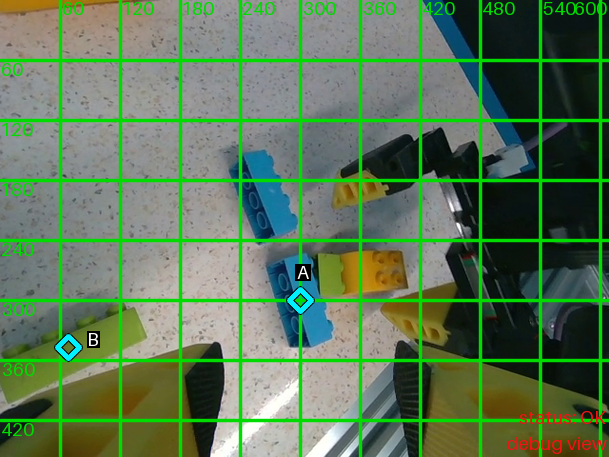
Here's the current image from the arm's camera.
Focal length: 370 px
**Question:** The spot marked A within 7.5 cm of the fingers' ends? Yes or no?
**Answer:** No

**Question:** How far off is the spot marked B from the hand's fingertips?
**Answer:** 15.2 cm

